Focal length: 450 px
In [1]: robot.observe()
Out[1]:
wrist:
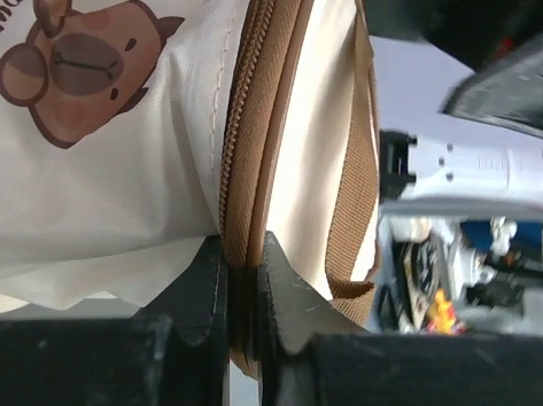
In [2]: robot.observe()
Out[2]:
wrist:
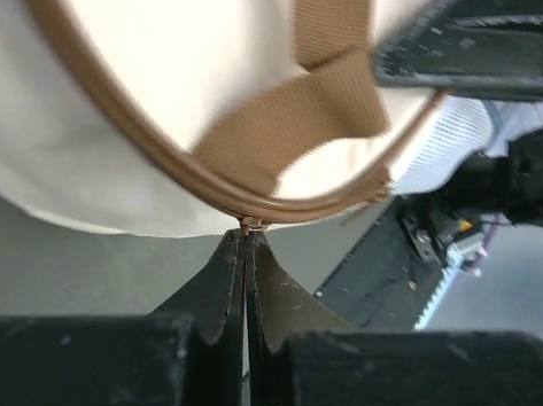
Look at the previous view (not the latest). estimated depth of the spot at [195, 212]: 5.1 inches
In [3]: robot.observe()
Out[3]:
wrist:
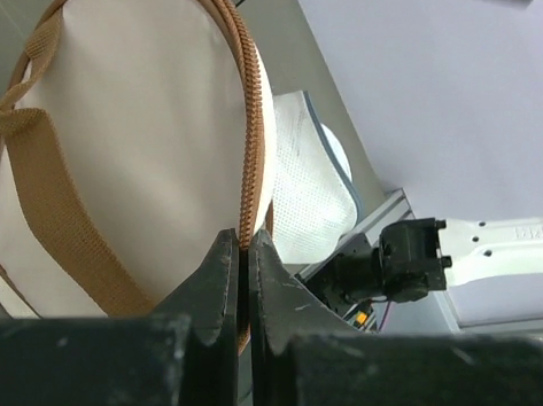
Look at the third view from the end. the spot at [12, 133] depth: 5.6 inches
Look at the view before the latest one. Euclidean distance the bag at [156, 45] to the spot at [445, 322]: 19.2 inches
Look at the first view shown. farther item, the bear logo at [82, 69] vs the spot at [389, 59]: The spot at [389, 59]
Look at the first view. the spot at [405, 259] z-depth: 40.0 inches
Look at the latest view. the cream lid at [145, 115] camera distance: 5.8 inches
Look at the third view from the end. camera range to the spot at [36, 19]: 6.0 inches
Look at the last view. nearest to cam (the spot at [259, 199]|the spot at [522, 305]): The spot at [259, 199]
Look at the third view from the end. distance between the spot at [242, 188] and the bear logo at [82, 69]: 2.9 inches
